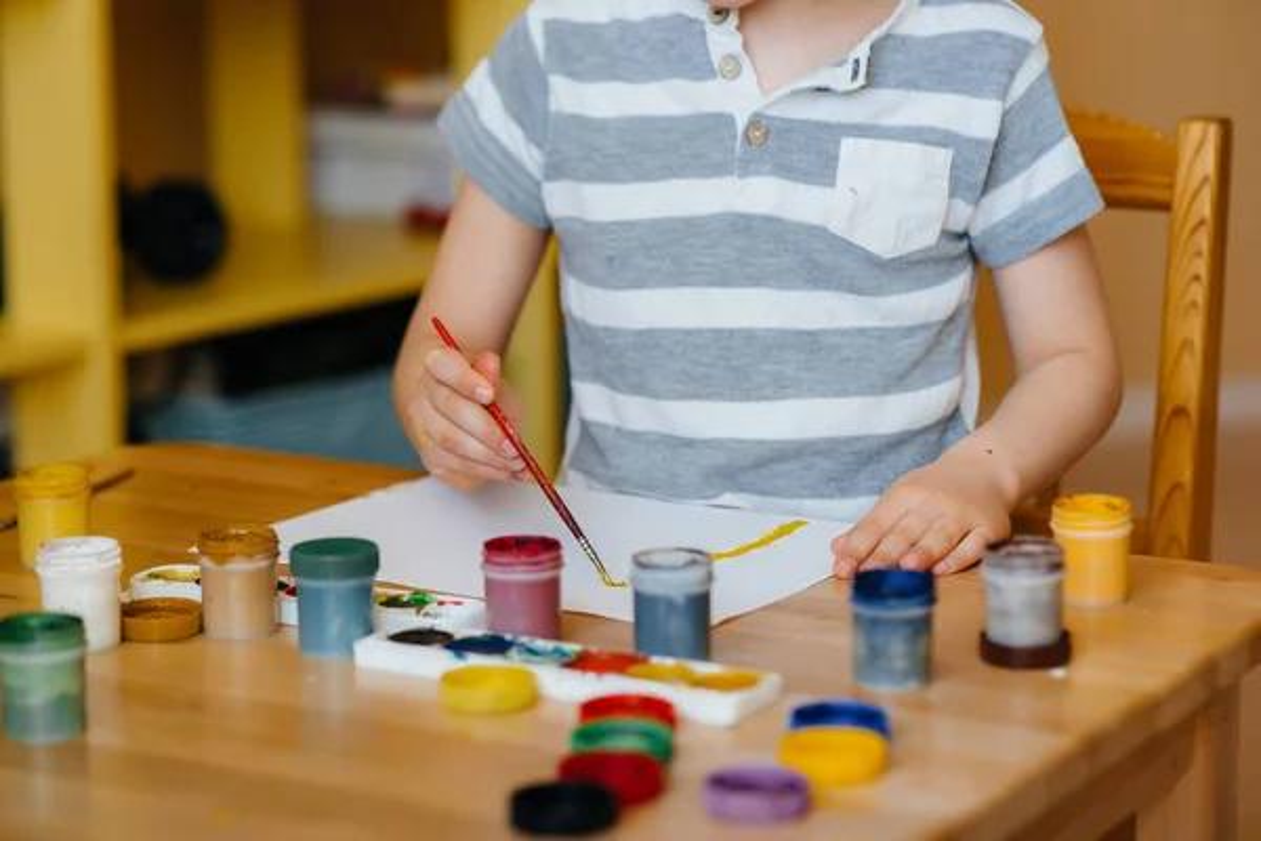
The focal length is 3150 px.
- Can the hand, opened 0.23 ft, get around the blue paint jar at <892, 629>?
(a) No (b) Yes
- b
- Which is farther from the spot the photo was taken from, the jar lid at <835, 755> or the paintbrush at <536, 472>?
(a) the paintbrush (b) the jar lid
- a
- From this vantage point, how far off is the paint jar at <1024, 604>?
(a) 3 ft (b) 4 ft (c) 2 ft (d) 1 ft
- b
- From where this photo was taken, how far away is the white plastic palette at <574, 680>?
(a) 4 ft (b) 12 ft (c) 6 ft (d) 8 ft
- a
